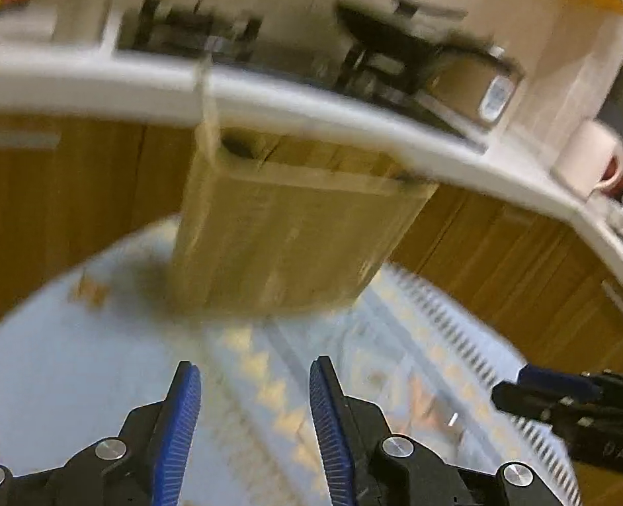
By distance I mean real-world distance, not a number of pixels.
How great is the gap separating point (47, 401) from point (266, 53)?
67.4 cm

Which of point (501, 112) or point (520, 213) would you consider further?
point (501, 112)

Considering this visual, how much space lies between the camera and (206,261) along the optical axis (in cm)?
27.5

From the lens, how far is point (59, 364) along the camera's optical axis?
233 millimetres

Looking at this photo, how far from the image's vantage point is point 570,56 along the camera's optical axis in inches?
46.73

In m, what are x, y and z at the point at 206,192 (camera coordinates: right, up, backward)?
(-0.064, 0.038, -0.243)

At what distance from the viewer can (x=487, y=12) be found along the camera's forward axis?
110.5 cm

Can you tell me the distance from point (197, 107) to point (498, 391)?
1.364ft

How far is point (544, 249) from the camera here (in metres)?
1.03

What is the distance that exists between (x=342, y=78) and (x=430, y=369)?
56.4 cm

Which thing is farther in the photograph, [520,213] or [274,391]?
[520,213]

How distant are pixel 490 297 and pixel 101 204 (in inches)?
40.17

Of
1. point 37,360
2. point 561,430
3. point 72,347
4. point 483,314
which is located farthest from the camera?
point 483,314

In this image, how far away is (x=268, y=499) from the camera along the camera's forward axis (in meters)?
0.23

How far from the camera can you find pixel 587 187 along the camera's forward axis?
103.1 cm

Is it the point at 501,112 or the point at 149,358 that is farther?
the point at 501,112

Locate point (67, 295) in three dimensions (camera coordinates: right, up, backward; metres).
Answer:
(-0.189, -0.032, -0.275)

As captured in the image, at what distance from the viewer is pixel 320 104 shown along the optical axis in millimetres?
533

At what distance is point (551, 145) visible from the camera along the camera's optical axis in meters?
1.35

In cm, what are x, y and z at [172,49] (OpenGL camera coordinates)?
(-19.1, 29.6, -51.0)

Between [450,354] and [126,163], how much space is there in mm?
439

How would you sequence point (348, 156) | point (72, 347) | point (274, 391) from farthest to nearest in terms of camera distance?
point (348, 156) > point (274, 391) > point (72, 347)

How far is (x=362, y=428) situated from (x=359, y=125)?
0.51 meters
